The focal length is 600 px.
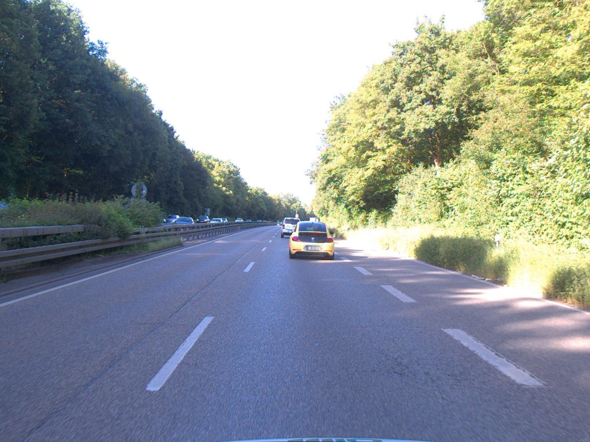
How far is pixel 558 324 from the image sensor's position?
923 cm

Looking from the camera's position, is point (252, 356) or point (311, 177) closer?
point (252, 356)

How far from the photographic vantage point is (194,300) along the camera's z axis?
36.1 feet

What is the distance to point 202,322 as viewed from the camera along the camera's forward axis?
8716 mm

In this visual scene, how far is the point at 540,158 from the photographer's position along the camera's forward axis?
23574 mm

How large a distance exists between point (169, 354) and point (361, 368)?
2.13m

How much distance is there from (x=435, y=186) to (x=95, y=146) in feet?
112

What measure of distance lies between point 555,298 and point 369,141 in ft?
132

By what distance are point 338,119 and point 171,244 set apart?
3975 centimetres

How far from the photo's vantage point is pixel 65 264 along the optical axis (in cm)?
1537

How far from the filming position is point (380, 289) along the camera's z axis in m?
13.4

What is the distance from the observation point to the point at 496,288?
14.5 meters

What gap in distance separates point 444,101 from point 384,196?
19169 mm

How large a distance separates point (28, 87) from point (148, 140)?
27.5m

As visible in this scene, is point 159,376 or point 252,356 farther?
point 252,356

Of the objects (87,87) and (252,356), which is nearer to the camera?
(252,356)

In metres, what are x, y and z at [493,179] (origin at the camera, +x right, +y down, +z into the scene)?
(8.59, -1.73, 25.59)

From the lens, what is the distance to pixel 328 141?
217 ft

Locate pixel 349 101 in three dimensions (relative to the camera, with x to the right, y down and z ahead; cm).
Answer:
(586, -1212, 6340)

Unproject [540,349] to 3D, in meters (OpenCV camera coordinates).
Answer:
(3.03, 1.50, 7.29)

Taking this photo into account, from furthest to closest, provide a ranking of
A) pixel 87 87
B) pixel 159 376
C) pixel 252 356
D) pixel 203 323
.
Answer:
pixel 87 87, pixel 203 323, pixel 252 356, pixel 159 376

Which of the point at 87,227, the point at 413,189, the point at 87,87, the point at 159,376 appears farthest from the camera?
the point at 87,87

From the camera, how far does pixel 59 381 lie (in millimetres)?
5593
